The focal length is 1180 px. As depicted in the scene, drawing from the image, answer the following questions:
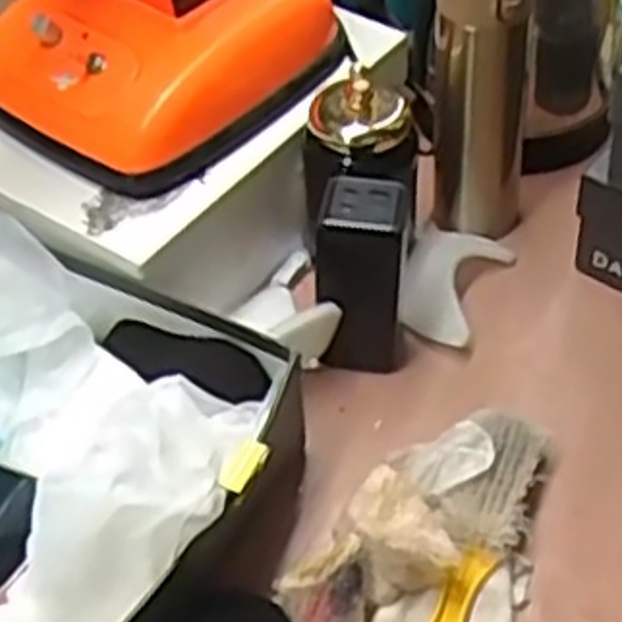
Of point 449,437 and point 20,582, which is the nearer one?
point 20,582

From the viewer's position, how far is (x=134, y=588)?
0.589 metres

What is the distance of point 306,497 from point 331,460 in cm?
2.9

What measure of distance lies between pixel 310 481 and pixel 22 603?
0.689 ft

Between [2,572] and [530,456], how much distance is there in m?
0.307

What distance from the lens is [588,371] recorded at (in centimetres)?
78.6

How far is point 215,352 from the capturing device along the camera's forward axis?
2.368 feet

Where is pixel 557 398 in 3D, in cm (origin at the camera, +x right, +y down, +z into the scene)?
(16.2, 5.8, 77.2)

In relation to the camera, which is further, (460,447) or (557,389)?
(557,389)

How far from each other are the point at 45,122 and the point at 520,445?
0.365m

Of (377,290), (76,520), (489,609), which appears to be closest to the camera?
(76,520)

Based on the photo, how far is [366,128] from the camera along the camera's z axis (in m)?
0.749

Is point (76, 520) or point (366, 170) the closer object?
point (76, 520)

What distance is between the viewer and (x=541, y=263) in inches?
33.30

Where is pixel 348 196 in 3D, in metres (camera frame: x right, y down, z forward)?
(0.023, -0.070, 0.714)

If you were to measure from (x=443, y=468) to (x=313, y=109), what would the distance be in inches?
9.81

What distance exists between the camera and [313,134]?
766 millimetres

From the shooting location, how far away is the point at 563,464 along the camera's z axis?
727mm

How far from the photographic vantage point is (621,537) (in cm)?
69.8

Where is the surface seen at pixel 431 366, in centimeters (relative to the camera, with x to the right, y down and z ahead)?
(8.2, 3.7, 79.3)

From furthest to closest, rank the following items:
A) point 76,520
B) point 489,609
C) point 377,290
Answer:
point 377,290, point 489,609, point 76,520

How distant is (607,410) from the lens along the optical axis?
766 millimetres

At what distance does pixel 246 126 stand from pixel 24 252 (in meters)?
0.167
